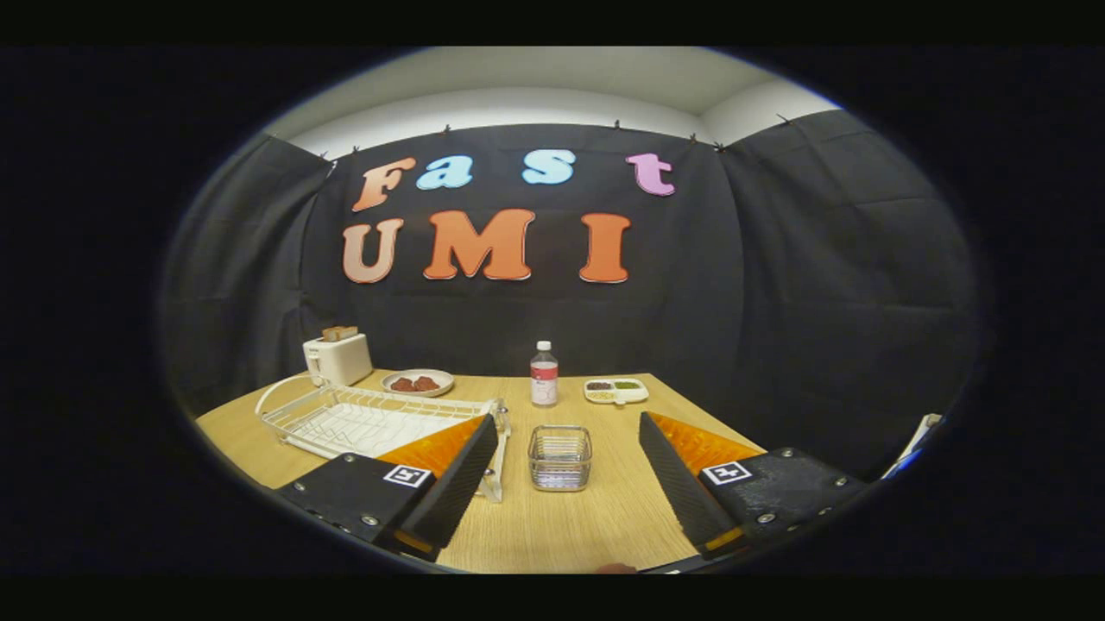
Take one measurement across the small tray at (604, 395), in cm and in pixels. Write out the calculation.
Real size ≈ 15.3 cm
Edge pixels: (584, 391), (647, 391)
Size in the image = 647 - 584 = 63 px
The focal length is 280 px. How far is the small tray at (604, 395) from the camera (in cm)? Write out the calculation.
Depth = focal length · real size / size in the image = 280 · 15.3 / 63 = 68.0 cm
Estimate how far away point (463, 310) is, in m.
0.824
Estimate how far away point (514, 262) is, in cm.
81.2
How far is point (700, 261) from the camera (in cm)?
81.2
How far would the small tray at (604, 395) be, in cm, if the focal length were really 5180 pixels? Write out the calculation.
Depth = focal length · real size / size in the image = 5180 · 15.3 / 63 = 1258.0 cm
